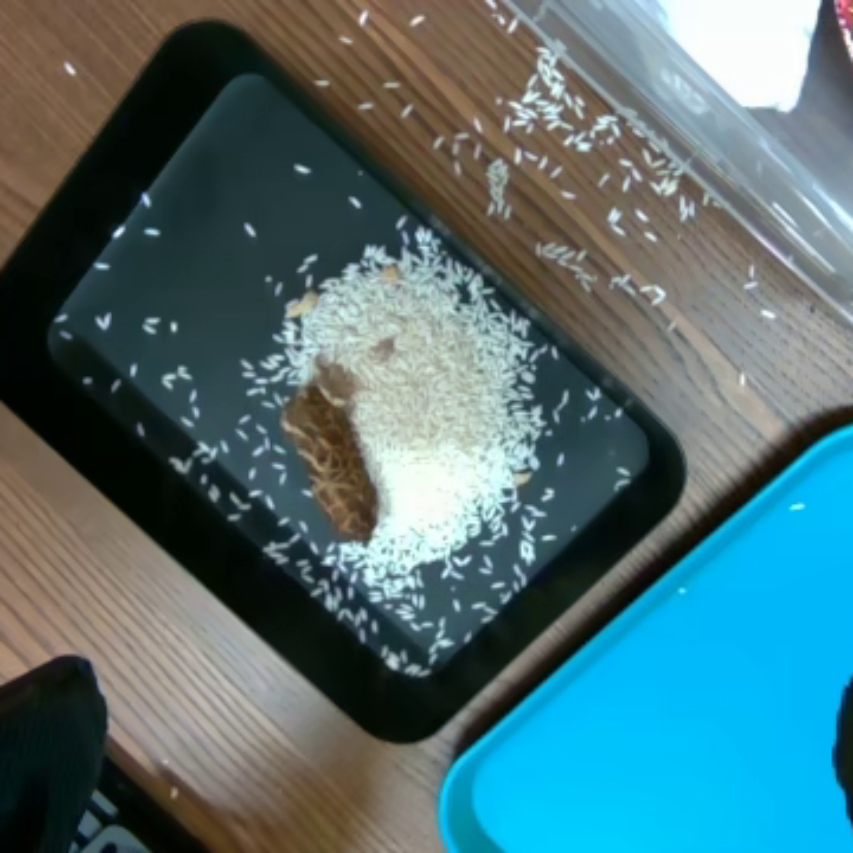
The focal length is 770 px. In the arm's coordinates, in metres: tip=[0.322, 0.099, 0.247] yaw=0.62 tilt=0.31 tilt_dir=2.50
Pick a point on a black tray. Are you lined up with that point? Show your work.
Black tray: pixel (58, 332)
Spot straight below the gripper: (527, 415)
Gap right in the picture ≈ -0.218 m
Gap up in the picture ≈ 0.034 m
Picture right, in the arm's axes = (cos(yaw), sin(yaw)) = (cos(0.62), sin(0.62)) = (0.814, 0.581)
Picture up, in the arm's axes = (-sin(yaw), cos(yaw)) = (-0.581, 0.814)
Move = gap right · picture right + gap up · picture up = -0.218 · (0.814, 0.581) + 0.034 · (-0.581, 0.814) = (-0.197, -0.099) m
Goal = tip + move = (0.322, 0.099) + (-0.197, -0.099) = (0.125, 0.000) m
Distance to move = √((-0.197)² + (-0.099)²) = 0.220 m
Lined up (within 0.02 m)? 0.220 ≥ 0.02, so no
